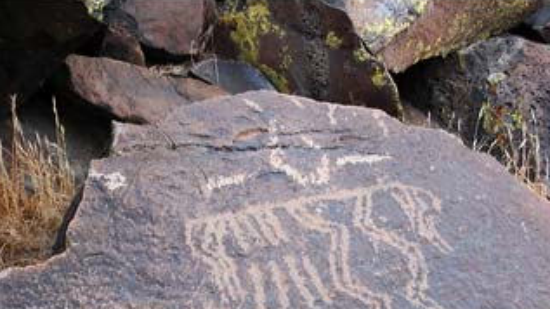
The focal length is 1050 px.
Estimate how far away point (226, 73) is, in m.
4.629
